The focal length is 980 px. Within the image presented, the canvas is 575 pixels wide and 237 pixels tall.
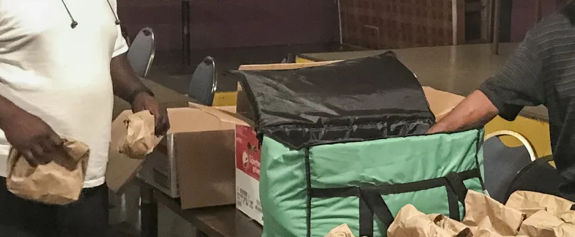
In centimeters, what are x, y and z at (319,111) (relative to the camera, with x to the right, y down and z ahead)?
(8, -2, 230)

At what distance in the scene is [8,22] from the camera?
7.21ft

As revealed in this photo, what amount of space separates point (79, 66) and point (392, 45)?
7.85 meters

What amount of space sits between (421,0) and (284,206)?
755 cm

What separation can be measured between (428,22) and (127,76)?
276 inches

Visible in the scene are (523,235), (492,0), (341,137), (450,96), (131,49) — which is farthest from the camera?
(492,0)

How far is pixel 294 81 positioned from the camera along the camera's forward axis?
2.39 m

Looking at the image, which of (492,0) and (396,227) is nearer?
(396,227)

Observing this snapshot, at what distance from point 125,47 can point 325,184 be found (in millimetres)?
832

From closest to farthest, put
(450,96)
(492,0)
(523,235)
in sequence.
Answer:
(523,235) → (450,96) → (492,0)

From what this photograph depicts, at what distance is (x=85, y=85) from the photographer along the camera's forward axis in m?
2.34

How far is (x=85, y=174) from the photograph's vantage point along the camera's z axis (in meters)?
2.36

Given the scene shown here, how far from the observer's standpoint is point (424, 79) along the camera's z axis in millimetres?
6810

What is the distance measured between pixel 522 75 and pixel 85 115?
3.47ft

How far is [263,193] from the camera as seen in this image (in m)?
2.14

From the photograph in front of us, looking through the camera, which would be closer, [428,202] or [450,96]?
[428,202]

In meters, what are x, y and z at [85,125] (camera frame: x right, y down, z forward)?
(-0.47, 0.02, 2.36)

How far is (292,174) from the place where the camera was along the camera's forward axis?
2.08 metres

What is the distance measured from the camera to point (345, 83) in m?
2.42

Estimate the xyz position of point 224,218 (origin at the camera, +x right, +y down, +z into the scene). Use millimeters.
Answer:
(-163, 261, 2591)

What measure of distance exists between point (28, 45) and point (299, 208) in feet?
2.30

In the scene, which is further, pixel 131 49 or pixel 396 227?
pixel 131 49

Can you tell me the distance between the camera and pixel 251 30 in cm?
1047
